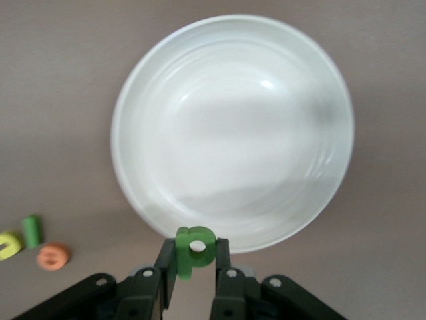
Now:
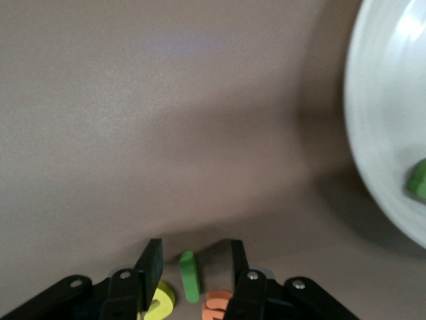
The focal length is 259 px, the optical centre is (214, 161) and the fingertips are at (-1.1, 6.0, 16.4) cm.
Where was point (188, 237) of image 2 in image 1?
[28, 206]
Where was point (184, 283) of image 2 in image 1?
[25, 234]
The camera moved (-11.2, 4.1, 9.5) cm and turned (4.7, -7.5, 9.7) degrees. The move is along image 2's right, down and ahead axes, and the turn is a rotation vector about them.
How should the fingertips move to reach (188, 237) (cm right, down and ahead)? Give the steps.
In image 1: (28, 206)
Lens distortion: small
Without the rotation = (28, 206) rotated by (-4.7, 7.5, -9.7) degrees = (83, 250)
Parallax in x = 83 − 188 = -105 px
Pixels from centre = 83 − 214 = -131 px
Depth = (focal length × move right − pixels from centre × move ahead) / parallax = (259 × (-11.2) − (-131) × 9.5) / (-105) = (-2900.8 − (-1244.5)) / (-105) = -1656.3 / (-105) = 15.8 cm
Right of the camera = (x − centre x) × depth / focal length = (188 − 214) × 15.8 / 259 = -1.6 cm
Down from the camera = (y − centre y) × depth / focal length = (237 − 161) × 15.8 / 259 = 4.6 cm
From the fingertips = (right, down, depth) − fingertips = (-1.6, 4.6, 15.8) − (-1.1, 6.0, 16.4) = (-0.5, -1.4, -0.6) cm
Would closing now pinch that exact spot? maybe
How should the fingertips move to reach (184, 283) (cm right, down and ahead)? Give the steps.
In image 1: (25, 234)
Lens distortion: small
Without the rotation = (25, 234) rotated by (-4.7, 7.5, -9.7) degrees = (83, 278)
Parallax in x = 83 − 184 = -101 px
Pixels from centre = 83 − 214 = -131 px
Depth = (focal length × move right − pixels from centre × move ahead) / parallax = (259 × (-11.2) − (-131) × 9.5) / (-101) = (-2900.8 − (-1244.5)) / (-101) = -1656.3 / (-101) = 16.4 cm
Right of the camera = (x − centre x) × depth / focal length = (184 − 214) × 16.4 / 259 = -1.9 cm
Down from the camera = (y − centre y) × depth / focal length = (283 − 161) × 16.4 / 259 = 7.7 cm
From the fingertips = (right, down, depth) − fingertips = (-1.9, 7.7, 16.4) − (-1.1, 6.0, 16.4) = (-0.8, 1.7, 0.0) cm
Would closing now pinch that exact spot? maybe
